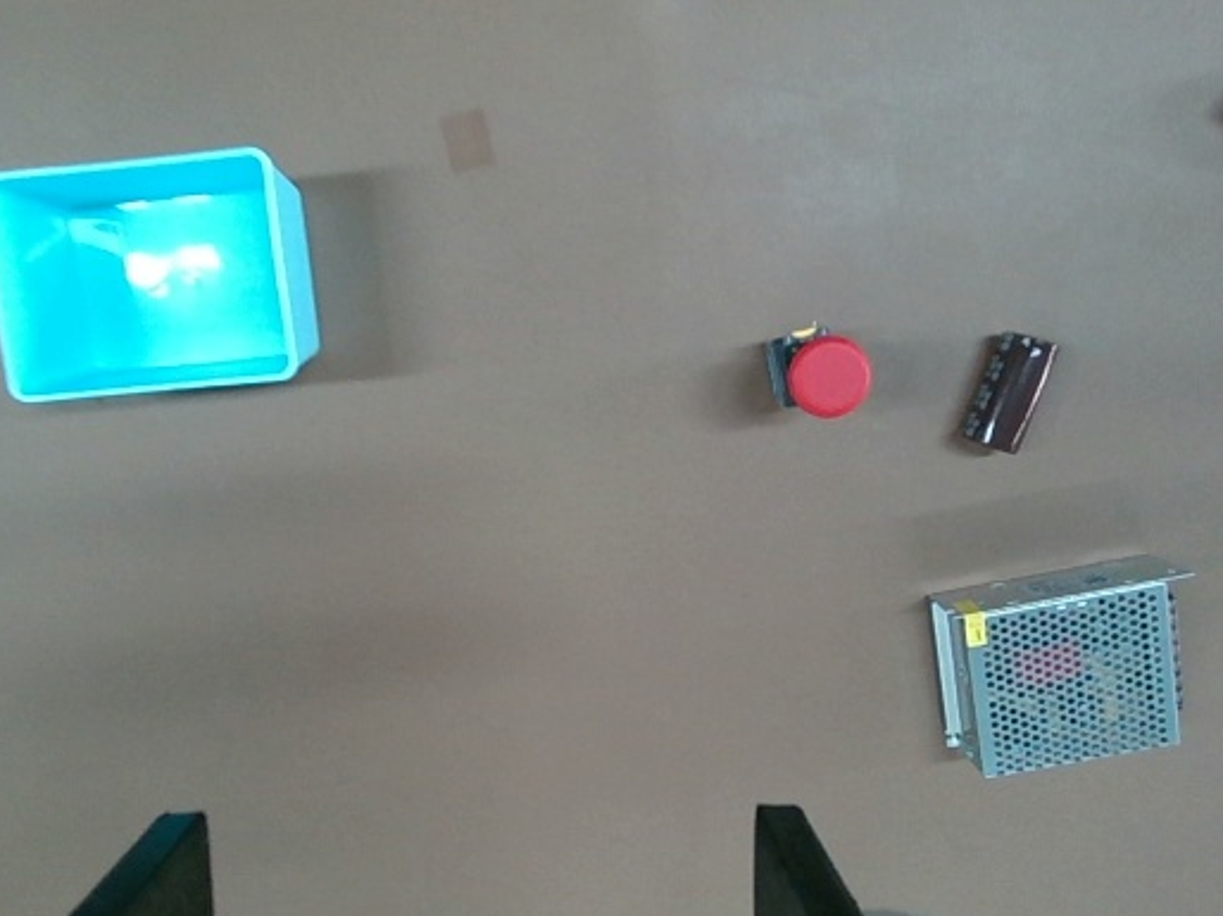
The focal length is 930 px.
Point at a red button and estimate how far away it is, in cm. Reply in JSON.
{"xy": [831, 365], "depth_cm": 43.2}
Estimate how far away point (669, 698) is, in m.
0.546
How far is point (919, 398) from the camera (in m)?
0.508
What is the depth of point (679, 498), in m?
0.523
